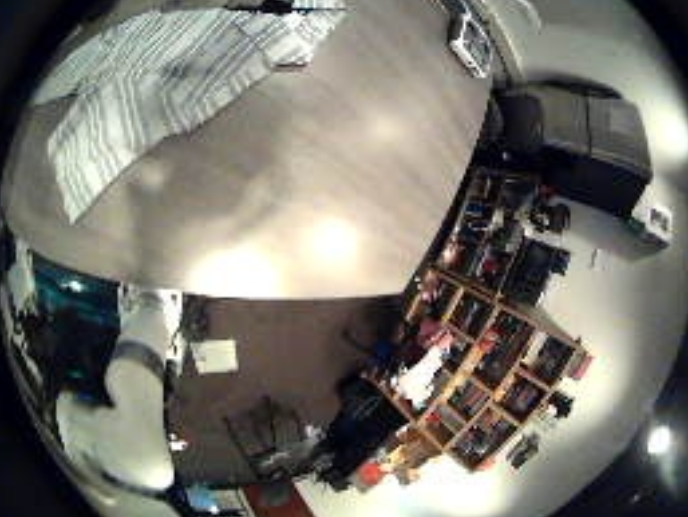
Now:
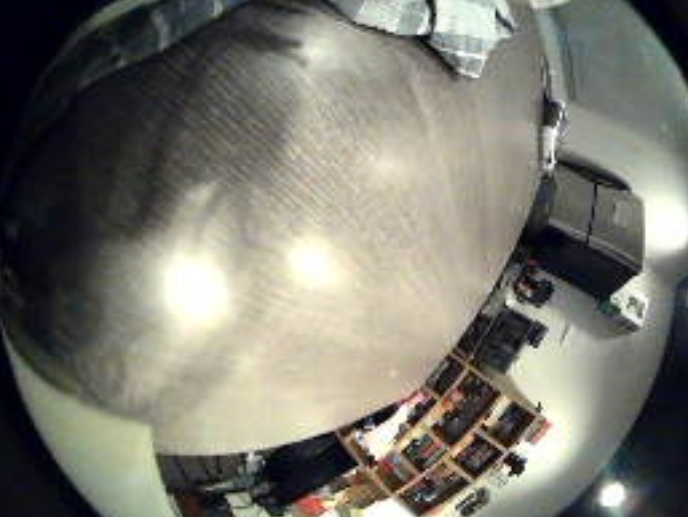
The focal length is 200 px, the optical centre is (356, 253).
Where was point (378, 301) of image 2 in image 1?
[277, 171]
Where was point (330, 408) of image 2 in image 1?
[282, 259]
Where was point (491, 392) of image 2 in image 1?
[526, 328]
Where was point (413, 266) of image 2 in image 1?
[294, 152]
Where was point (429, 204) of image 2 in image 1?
[288, 120]
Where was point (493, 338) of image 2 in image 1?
[518, 272]
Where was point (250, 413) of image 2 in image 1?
[224, 242]
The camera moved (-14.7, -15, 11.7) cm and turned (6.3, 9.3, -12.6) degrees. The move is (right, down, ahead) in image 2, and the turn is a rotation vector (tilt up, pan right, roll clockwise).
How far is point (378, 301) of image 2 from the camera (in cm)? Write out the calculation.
In image 1: (277, 171)
Lens distortion: too large to triangulate
Depth ≈ 14.1 cm
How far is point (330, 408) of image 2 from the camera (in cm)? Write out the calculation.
In image 1: (282, 259)
Lens distortion: too large to triangulate
Depth ≈ 17.7 cm
